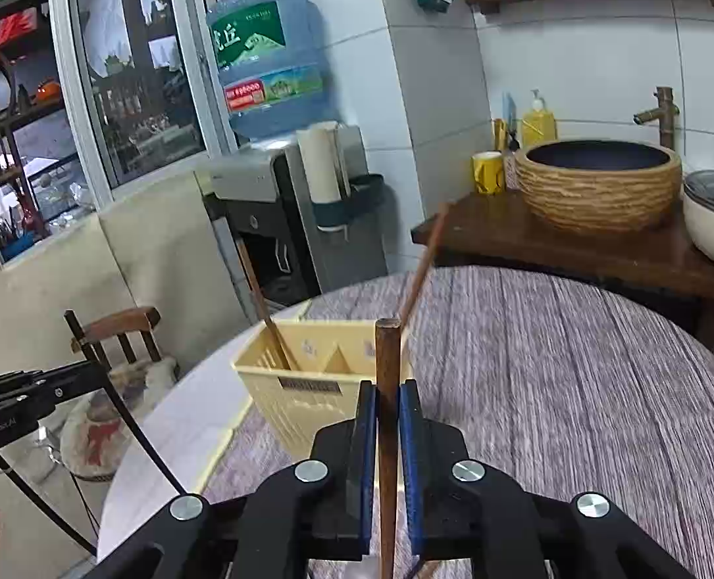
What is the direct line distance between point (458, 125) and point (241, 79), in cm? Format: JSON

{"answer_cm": 57.4}

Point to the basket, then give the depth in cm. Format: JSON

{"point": [314, 392], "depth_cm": 30.6}

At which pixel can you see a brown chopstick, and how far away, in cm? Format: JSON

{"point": [387, 365], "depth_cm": 10.8}

